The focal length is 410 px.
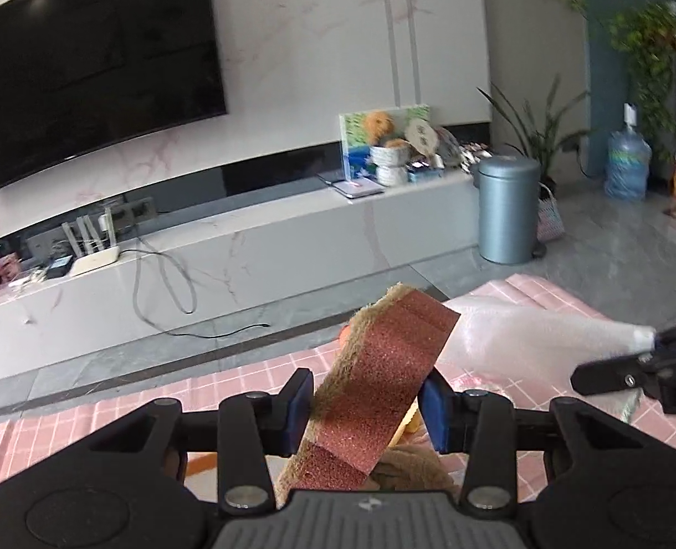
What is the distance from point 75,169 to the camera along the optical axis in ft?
4.402

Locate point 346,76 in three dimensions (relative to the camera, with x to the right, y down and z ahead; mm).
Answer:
(24, -795, 1531)

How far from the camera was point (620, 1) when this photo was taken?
1.679 meters

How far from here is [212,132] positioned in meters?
1.467

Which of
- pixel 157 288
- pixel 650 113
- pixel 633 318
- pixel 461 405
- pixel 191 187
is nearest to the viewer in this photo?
pixel 461 405

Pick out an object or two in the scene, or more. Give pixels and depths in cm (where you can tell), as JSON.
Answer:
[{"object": "bag", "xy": [528, 338]}, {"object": "reddish-brown scouring sponge", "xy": [384, 385], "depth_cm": 13.7}]

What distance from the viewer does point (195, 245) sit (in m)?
1.363

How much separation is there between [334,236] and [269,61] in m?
0.725

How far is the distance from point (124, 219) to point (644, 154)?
2666mm

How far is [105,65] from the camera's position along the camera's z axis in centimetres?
113.8

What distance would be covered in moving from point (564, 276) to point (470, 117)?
86.0cm

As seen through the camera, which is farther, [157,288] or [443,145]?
[443,145]

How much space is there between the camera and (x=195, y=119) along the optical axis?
4.365 feet

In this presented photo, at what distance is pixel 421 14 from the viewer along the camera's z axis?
149.2 centimetres

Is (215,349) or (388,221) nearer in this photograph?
(215,349)

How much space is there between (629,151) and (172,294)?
2.446 metres

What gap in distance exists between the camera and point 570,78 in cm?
184.3

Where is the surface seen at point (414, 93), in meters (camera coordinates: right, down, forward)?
(0.319, -0.781, 1.643)
